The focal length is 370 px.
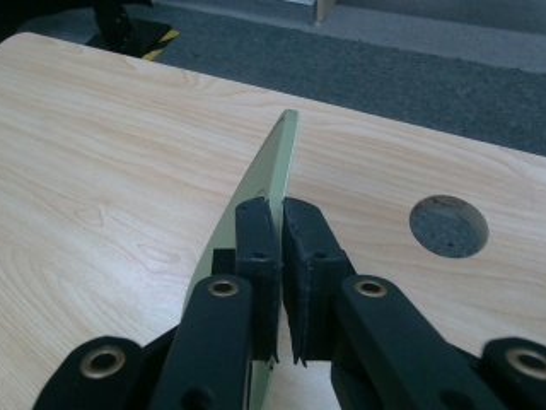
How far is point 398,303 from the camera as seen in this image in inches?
2.75

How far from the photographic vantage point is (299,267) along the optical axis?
0.083 metres

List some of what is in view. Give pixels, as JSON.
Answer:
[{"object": "raised plate", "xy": [273, 168]}]

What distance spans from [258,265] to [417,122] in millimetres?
1148

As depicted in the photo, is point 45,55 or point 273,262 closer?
point 273,262

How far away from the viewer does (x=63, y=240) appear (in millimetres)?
276

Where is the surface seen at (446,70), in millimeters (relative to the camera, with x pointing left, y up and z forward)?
(-549, 428, 1228)

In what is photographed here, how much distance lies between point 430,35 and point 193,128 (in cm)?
128.8

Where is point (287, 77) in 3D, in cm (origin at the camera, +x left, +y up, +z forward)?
(-4.7, 43.3, 126.9)

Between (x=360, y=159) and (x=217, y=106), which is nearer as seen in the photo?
(x=360, y=159)

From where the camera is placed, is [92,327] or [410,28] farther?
[410,28]

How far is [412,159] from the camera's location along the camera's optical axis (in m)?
0.297

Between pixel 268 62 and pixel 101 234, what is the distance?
1179 millimetres

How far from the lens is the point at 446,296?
0.238 meters

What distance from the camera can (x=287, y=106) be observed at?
34.1 centimetres

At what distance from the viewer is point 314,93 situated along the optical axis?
3.989ft

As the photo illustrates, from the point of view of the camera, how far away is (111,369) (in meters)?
0.053
